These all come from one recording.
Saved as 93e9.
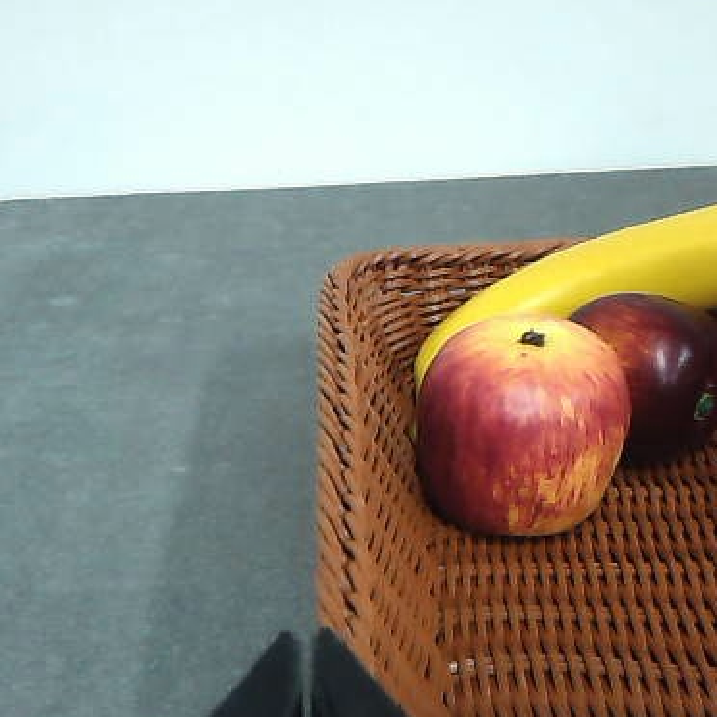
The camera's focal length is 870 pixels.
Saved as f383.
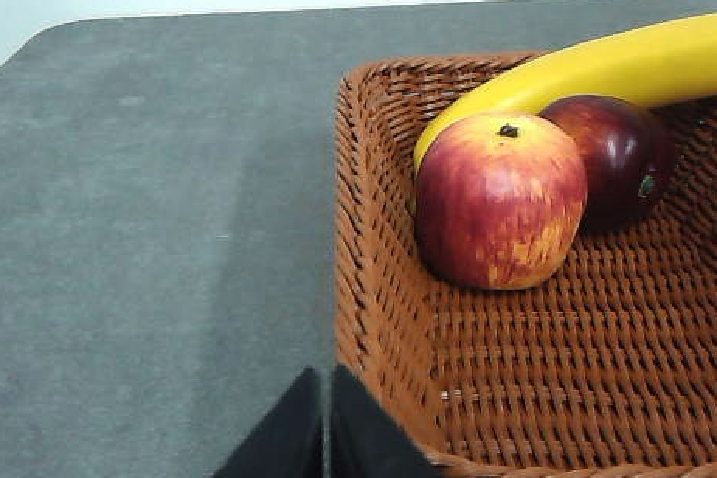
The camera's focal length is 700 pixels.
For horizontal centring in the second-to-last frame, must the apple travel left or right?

Left

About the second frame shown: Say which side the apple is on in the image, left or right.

Right

